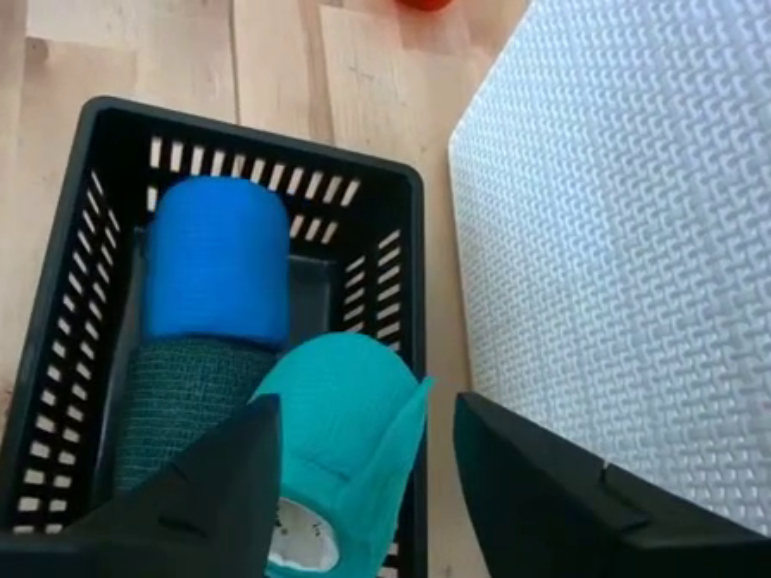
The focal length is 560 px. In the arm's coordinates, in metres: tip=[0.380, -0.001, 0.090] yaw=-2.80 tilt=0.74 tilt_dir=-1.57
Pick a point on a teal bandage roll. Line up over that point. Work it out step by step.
Teal bandage roll: pixel (354, 397)
Where the gripper would land: (340, 427)
Gap right in the image ≈ 0.005 m
Gap up in the image ≈ 0.007 m
Image right, in the arm's axes = (cos(yaw), sin(yaw)) = (cos(-2.80), sin(-2.80)) = (-0.942, -0.335)
Image up, in the arm's axes = (-sin(yaw), cos(yaw)) = (0.335, -0.942)
Move = gap right × image right + gap up × image up = 0.005 × (-0.942, -0.335) + 0.007 × (0.335, -0.942) = (-0.002, -0.008) m
Target = tip + move = (0.380, -0.001) + (-0.002, -0.008) = (0.378, -0.009) m
Distance to move = √((-0.002)² + (-0.008)²) = 0.008 m
Lined up before moving (within 0.02 m)? 0.008 < 0.02, so yes
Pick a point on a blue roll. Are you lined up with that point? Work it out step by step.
Blue roll: pixel (219, 232)
Where the gripper would land: (340, 427)
Gap right in the image ≈ -0.027 m
Gap up in the image ≈ 0.064 m
Image right, in the arm's axes = (cos(yaw), sin(yaw)) = (cos(-2.80), sin(-2.80)) = (-0.942, -0.335)
Image up, in the arm's axes = (-sin(yaw), cos(yaw)) = (0.335, -0.942)
Move = gap right × image right + gap up × image up = -0.027 × (-0.942, -0.335) + 0.064 × (0.335, -0.942) = (0.047, -0.051) m
Target = tip + move = (0.380, -0.001) + (0.047, -0.051) = (0.427, -0.052) m
Distance to move = √(0.047² + (-0.051)²) = 0.069 m
Lined up (within 0.02 m)? 0.069 ≥ 0.02, so no
